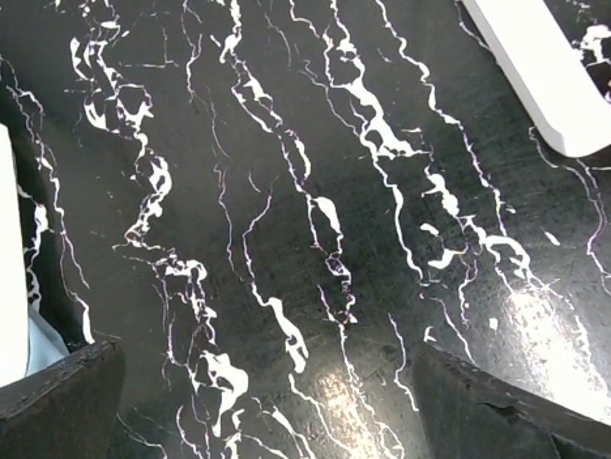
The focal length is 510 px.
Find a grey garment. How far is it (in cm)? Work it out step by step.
Location: (47, 348)
Opposite edges: (29, 341), (63, 342)
Apparent size = √((63 − 29)² + (342 − 341)²) = 34 px
Physical size ≈ 2.4 cm
Distance = focal length × physical size / apparent size = 510 × 2.4 / 34 = 36.0 cm
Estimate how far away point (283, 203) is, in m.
0.341
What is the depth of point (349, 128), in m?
0.330
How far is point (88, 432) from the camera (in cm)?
12.1
